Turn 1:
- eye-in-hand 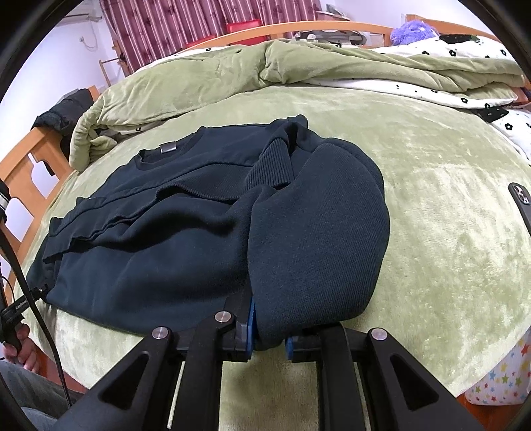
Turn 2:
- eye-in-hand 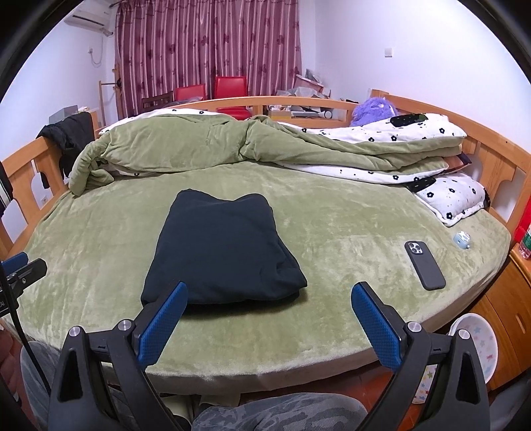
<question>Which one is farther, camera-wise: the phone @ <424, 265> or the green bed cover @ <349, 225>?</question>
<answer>the green bed cover</answer>
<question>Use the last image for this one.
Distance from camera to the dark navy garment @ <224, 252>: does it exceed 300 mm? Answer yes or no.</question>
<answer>yes</answer>
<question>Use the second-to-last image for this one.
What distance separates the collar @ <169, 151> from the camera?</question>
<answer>357 mm</answer>
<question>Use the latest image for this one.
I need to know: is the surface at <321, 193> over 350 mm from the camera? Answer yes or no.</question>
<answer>yes</answer>
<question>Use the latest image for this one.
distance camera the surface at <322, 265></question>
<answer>391 mm</answer>
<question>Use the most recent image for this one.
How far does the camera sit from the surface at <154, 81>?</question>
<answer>1723 mm</answer>
